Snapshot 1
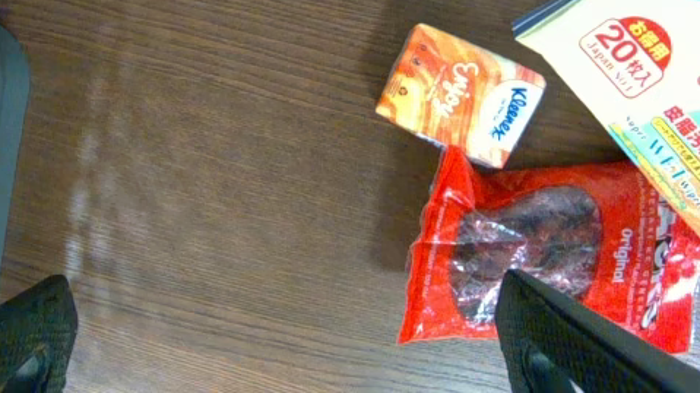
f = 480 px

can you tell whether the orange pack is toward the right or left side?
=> right
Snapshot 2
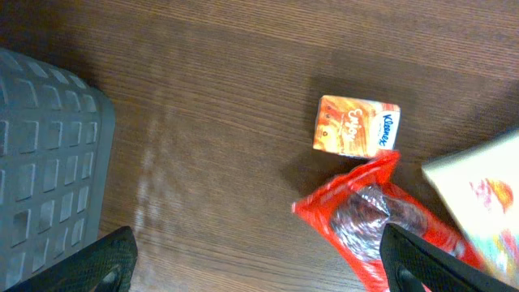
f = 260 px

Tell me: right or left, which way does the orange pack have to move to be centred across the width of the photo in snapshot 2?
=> left
